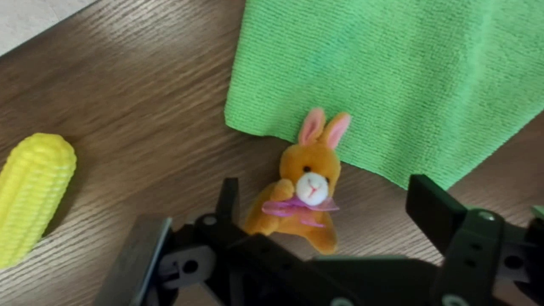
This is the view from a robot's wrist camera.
Prompt: I want to know how far the rat plush toy seen at column 310, row 163 is from the camera. Give it in centimetres. Answer in a sentence.
Response: The estimated depth of the rat plush toy seen at column 310, row 163 from the camera is 18.3 centimeters.

Prompt: I want to know how far the spot at pixel column 188, row 13 is from the camera. Give it in centimetres. Answer in a sentence.
Response: The estimated depth of the spot at pixel column 188, row 13 from the camera is 18.3 centimeters.

Prompt: I want to know how far the green cloth seen at column 374, row 76 is from the camera. Give it in centimetres. Answer in a sentence.
Response: The estimated depth of the green cloth seen at column 374, row 76 from the camera is 18.6 centimeters.

Prompt: I want to know how far the spot at pixel column 407, row 284 is from the camera. Give it in centimetres. Answer in a sentence.
Response: The estimated depth of the spot at pixel column 407, row 284 from the camera is 8.5 centimeters.

Prompt: I want to know how far the spot at pixel column 417, row 247 is from the camera. Give it in centimetres. Answer in a sentence.
Response: The estimated depth of the spot at pixel column 417, row 247 from the camera is 22.4 centimeters.

Prompt: I want to know how far the spot at pixel column 176, row 29 is from the camera. Give it in centimetres. Answer in a sentence.
Response: The estimated depth of the spot at pixel column 176, row 29 from the camera is 18.5 centimeters.

Prompt: Depth of the spot at pixel column 117, row 202 from the viewer, in centimetres? Answer in a sentence.
Response: The z-distance from the camera to the spot at pixel column 117, row 202 is 20.9 centimeters.

